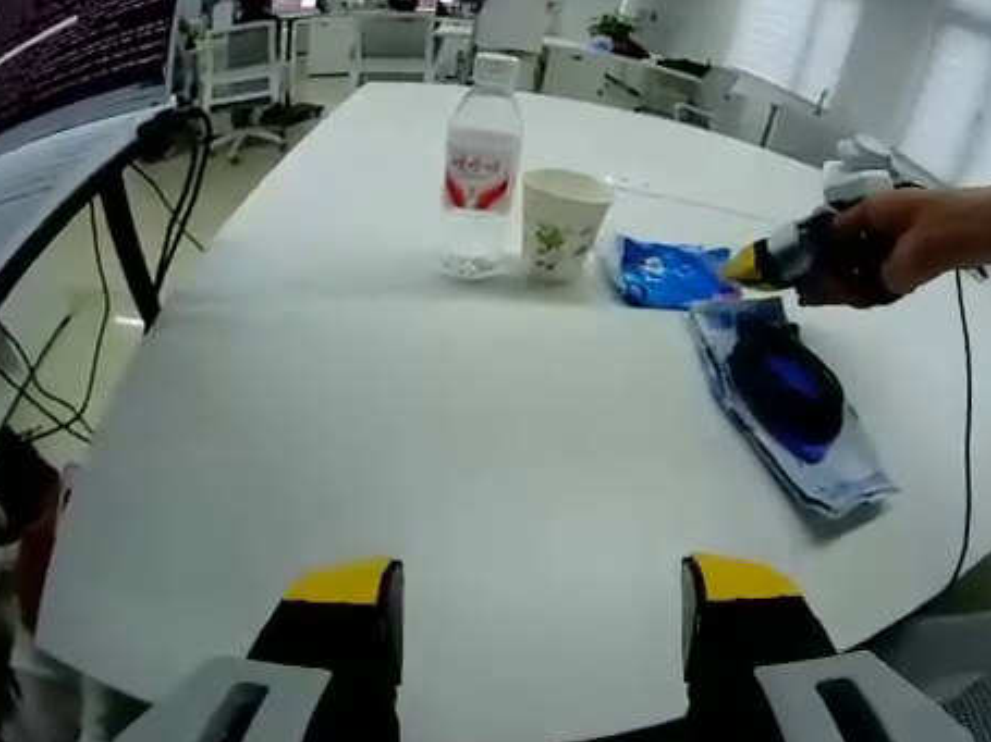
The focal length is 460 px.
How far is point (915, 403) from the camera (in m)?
0.375
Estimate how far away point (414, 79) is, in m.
2.154
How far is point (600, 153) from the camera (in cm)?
69.9
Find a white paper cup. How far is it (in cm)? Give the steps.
Location: (563, 201)
Endpoints: (523, 226), (600, 226)
Apparent size = 600 - 523 = 77 px
Actual size ~ 6.0 cm
Depth = focal length * actual size / apparent size = 460 * 6.0 / 77 = 35.8 cm
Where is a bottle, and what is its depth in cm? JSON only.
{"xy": [486, 125], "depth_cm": 28.6}
